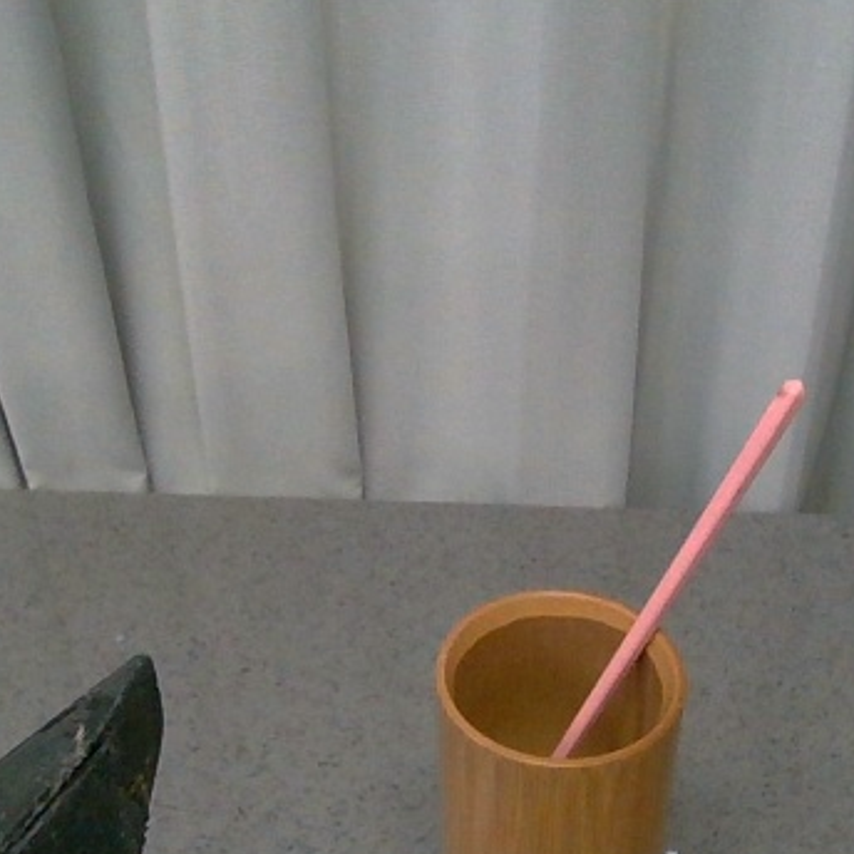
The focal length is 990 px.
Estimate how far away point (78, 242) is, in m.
0.552
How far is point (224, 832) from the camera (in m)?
0.415
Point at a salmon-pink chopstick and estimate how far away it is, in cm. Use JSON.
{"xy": [793, 393], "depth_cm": 30.6}
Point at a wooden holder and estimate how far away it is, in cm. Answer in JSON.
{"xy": [549, 840], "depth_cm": 29.9}
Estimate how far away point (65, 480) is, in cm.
63.6
